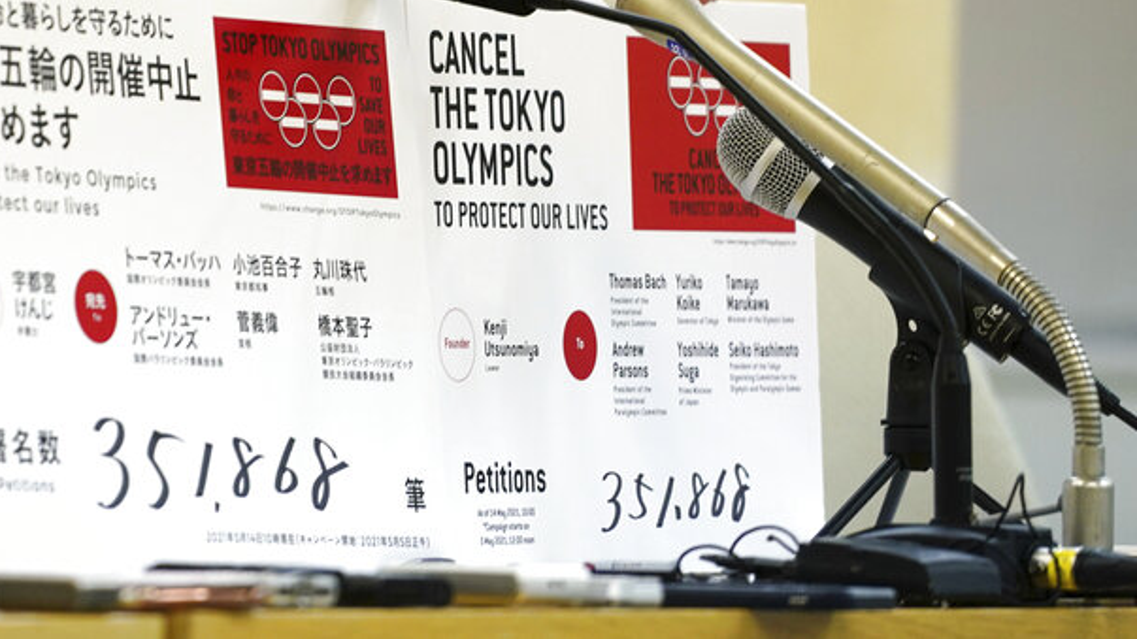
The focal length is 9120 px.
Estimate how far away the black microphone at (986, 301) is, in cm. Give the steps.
Edge pixels: (716, 135), (1136, 426)
Real size parallel to the image plane ≈ 17.4 cm
Size in pixels = √((1136 - 716)² + (426 - 135)²) = 511 px
Distance = focal length · real size / size in pixels = 9120 · 17.4 / 511 = 310.5 cm
